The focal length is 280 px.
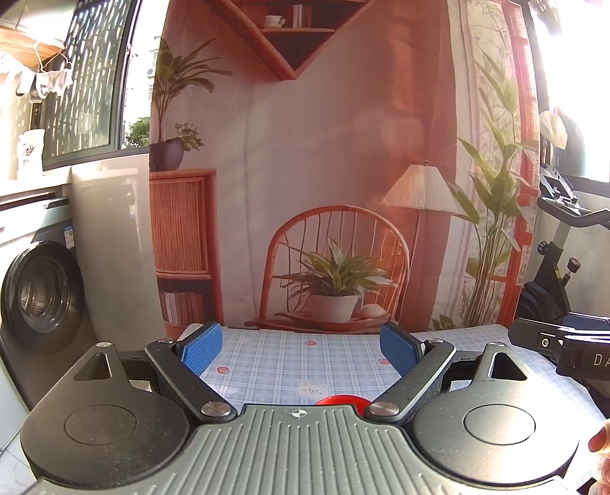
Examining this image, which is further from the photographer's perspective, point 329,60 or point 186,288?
point 186,288

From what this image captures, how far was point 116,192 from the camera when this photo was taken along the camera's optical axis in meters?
1.029

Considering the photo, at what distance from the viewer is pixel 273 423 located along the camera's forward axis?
0.180 ft

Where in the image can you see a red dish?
(341, 400)

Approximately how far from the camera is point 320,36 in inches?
22.12

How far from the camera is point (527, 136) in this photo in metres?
0.626

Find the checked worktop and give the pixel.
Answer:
(266, 365)

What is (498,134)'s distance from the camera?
2.072ft

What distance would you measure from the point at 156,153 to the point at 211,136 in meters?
0.164

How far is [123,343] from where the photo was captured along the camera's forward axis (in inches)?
49.82

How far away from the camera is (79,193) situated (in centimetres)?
102.2

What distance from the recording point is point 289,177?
2.230ft

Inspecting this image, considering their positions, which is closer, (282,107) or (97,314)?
(282,107)

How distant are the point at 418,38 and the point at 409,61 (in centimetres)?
8.8

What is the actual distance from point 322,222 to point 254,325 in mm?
355

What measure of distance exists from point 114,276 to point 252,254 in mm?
860

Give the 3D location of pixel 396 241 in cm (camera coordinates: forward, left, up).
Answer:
(73.6, -25.9, 3.9)

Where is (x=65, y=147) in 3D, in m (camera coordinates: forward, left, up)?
(1.170, 1.391, 0.645)

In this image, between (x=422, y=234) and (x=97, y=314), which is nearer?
(x=422, y=234)
